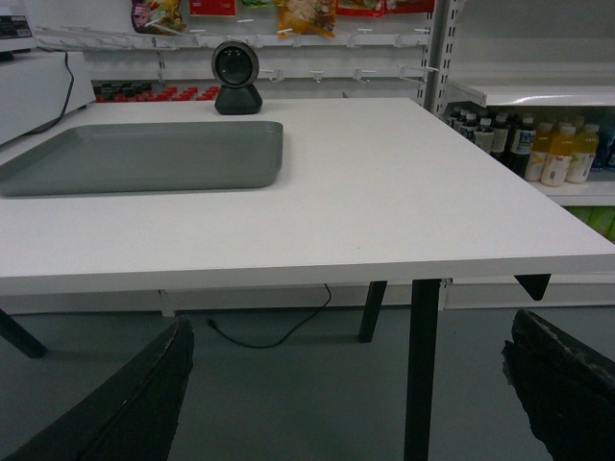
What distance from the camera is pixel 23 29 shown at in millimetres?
738

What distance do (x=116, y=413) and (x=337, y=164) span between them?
50.4 centimetres

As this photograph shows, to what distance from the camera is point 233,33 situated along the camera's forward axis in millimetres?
1282

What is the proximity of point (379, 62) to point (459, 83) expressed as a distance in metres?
0.286

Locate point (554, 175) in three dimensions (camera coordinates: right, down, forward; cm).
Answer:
(77.8, -20.2, 124.6)

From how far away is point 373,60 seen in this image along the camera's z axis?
4.412 ft

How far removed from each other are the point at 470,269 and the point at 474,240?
3.6 centimetres

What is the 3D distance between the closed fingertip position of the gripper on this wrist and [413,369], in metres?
0.645

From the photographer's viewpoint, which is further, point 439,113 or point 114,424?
point 439,113

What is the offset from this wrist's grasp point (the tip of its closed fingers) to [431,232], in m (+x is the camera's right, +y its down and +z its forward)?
(0.106, -0.027, 0.279)

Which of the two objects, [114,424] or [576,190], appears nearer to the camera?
[114,424]

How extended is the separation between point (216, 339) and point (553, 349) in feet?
4.245

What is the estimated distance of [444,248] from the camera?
1.166ft

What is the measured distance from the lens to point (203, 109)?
86.4 centimetres

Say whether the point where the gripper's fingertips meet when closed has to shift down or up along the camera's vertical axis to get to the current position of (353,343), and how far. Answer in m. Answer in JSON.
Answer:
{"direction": "down", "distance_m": 0.324}

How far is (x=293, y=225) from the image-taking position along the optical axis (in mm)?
391

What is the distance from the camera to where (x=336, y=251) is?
349 millimetres

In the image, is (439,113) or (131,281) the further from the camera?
(439,113)

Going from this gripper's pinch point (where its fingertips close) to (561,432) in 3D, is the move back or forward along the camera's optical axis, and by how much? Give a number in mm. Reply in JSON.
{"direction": "back", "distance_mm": 21}

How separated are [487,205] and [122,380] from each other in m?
0.429

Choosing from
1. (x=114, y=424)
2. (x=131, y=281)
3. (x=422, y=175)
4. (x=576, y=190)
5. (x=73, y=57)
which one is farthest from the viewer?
(x=576, y=190)

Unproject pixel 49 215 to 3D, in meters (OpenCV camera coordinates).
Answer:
(-0.288, -0.024, 0.414)

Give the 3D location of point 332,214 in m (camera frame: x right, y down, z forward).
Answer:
(0.018, -0.024, 0.413)

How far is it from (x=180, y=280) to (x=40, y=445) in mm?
277

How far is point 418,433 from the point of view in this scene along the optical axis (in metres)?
0.729

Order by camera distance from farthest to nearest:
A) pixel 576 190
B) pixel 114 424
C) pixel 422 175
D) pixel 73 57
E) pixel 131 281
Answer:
pixel 576 190 > pixel 73 57 > pixel 422 175 > pixel 131 281 > pixel 114 424

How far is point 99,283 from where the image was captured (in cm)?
32.6
